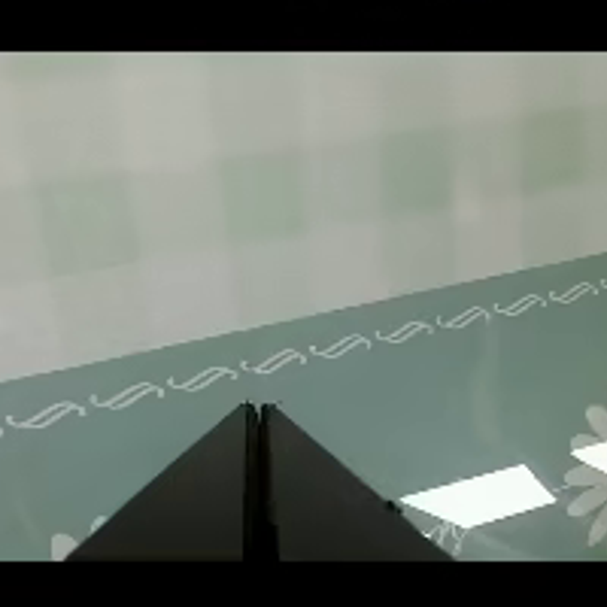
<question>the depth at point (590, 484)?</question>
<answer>It's 43.3 centimetres away.</answer>
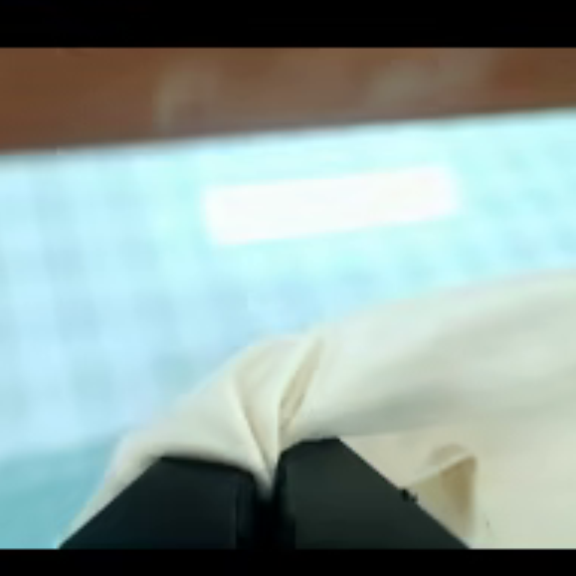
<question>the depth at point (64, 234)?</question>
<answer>It's 71.1 centimetres away.</answer>
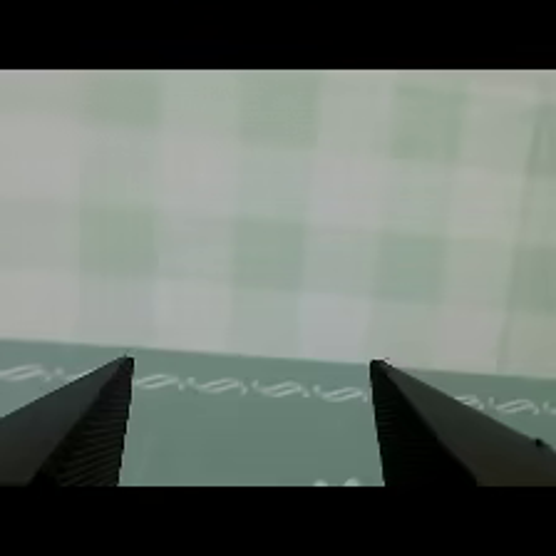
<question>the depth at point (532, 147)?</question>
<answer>It's 31.8 centimetres away.</answer>
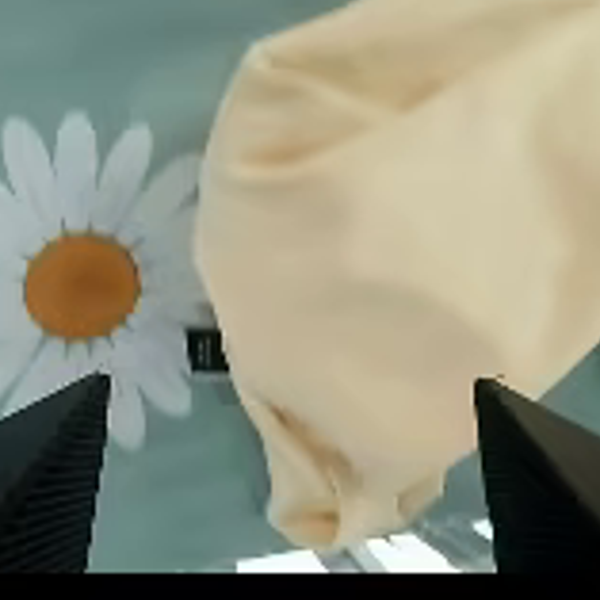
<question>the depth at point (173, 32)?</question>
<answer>It's 30.5 centimetres away.</answer>
